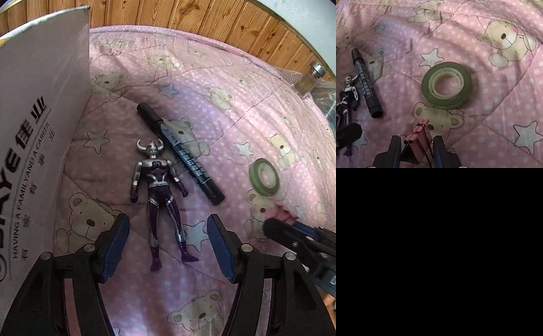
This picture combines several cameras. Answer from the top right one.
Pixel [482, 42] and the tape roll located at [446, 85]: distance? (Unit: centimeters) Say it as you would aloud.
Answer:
Six centimetres.
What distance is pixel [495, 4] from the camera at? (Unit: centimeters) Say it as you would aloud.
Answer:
Nineteen centimetres.
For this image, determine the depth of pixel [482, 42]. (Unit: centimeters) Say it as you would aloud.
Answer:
Seventeen centimetres.
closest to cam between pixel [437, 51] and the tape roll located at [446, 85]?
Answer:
The tape roll located at [446, 85].
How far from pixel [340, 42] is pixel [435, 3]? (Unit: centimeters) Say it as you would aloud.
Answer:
Twenty-one centimetres.
